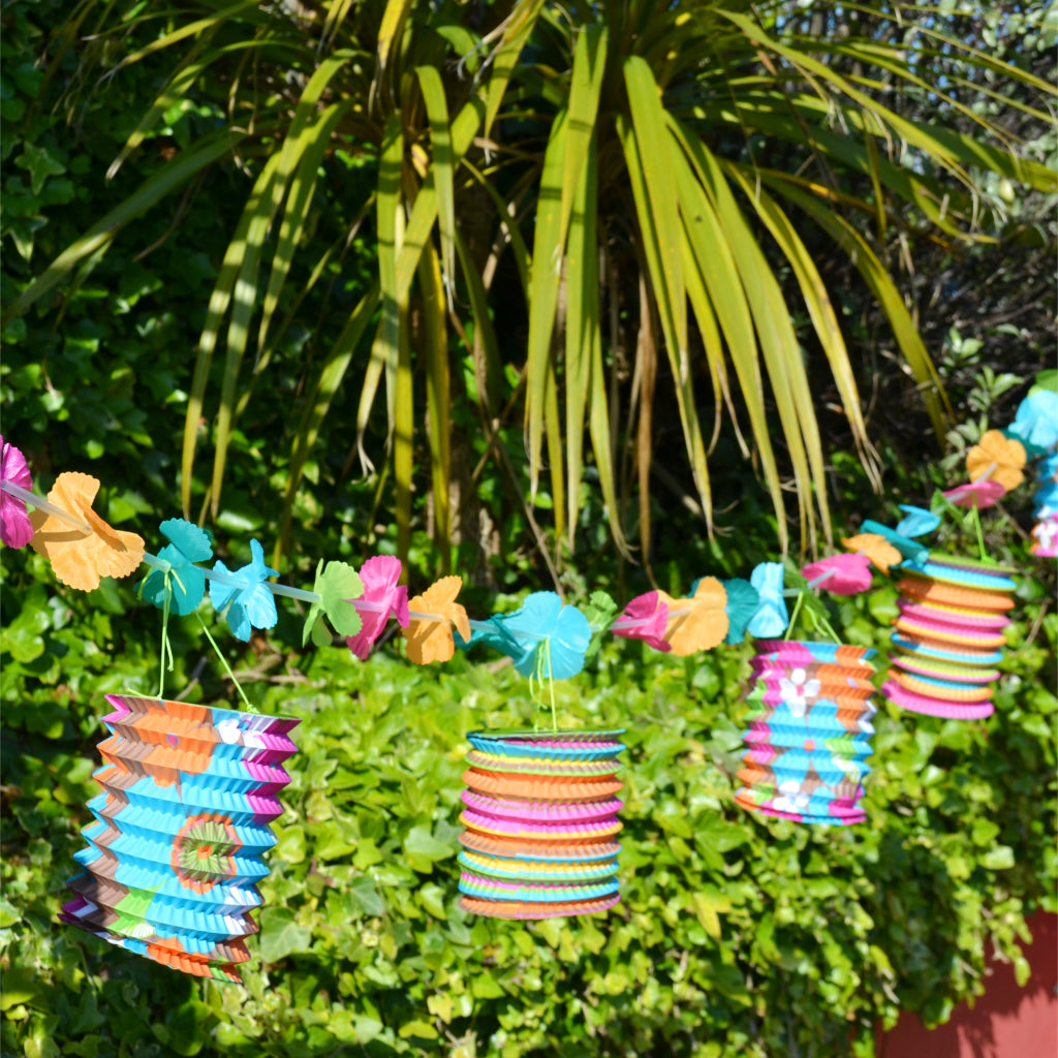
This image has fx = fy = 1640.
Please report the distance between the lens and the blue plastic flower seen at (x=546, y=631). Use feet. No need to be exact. Estimated at 5 feet.
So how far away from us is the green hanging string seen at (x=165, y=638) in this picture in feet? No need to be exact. Approximately 4 feet.
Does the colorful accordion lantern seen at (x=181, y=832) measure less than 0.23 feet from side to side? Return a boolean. false
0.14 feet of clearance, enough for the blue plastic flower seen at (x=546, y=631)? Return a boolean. false
